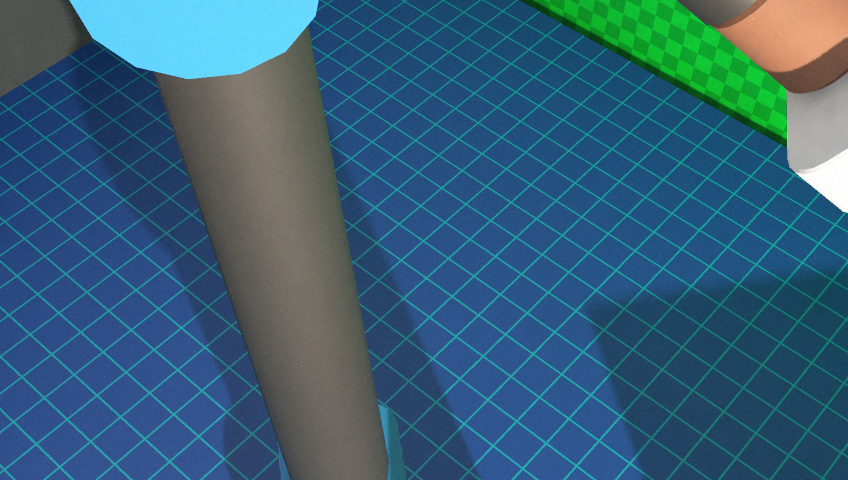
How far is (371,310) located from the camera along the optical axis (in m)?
0.738

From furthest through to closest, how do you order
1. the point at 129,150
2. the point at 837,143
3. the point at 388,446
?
the point at 129,150 > the point at 388,446 > the point at 837,143

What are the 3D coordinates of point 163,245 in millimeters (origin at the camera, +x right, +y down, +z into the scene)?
(-176, 4, 770)

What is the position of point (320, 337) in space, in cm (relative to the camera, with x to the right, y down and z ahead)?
(-3.6, 3.4, 40.1)

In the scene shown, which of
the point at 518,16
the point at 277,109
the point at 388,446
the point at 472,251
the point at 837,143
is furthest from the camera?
the point at 518,16

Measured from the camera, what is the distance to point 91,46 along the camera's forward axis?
0.896 meters

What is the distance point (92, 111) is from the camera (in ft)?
2.790

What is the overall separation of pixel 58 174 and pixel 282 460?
0.367 metres

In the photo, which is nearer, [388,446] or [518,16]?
[388,446]

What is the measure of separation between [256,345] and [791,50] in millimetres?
216

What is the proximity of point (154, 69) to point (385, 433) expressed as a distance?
290 millimetres

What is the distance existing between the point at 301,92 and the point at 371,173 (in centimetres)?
49.4

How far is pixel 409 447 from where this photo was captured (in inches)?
26.60

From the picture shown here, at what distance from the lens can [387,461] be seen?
51.8 centimetres

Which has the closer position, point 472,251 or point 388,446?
point 388,446

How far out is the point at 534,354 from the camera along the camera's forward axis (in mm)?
719

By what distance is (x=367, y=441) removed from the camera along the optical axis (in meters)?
0.473

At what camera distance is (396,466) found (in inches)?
20.80

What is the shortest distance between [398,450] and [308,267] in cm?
19.3

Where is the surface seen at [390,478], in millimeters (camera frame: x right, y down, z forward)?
(-15, 109, 519)

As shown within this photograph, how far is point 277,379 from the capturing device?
16.56 inches

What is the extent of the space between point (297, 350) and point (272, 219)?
0.072 meters

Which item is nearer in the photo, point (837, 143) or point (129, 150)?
point (837, 143)
